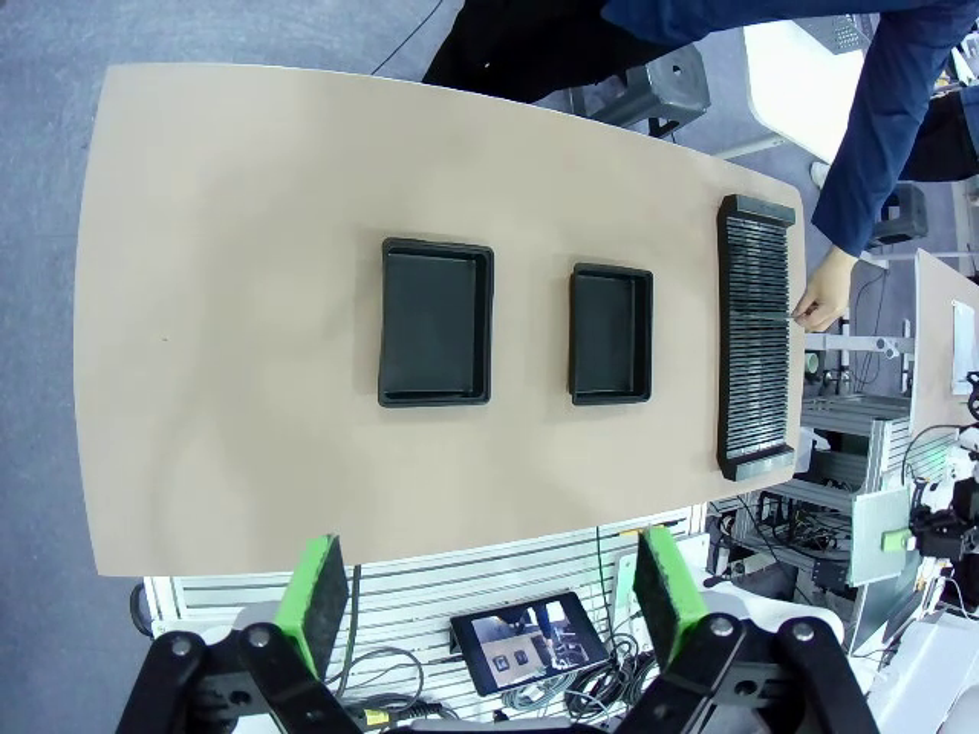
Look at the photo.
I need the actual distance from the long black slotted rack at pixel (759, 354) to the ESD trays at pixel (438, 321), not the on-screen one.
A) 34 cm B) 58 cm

B) 58 cm

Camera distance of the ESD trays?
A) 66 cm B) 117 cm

A) 66 cm

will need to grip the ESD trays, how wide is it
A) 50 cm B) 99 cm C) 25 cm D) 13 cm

D) 13 cm

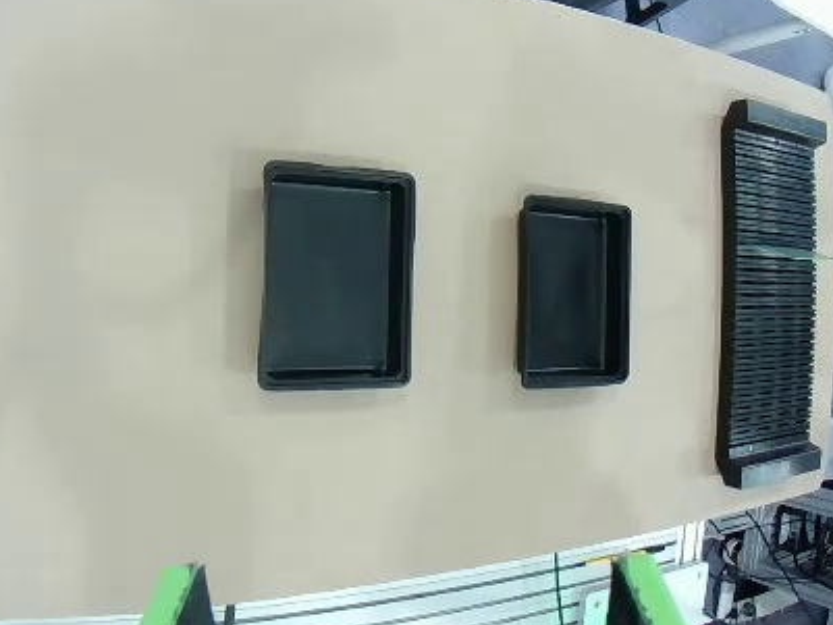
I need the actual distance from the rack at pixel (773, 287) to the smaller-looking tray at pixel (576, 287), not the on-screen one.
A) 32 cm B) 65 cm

A) 32 cm

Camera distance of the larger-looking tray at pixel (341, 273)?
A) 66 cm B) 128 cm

A) 66 cm

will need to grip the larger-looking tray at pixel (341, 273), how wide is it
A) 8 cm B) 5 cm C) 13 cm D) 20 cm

C) 13 cm

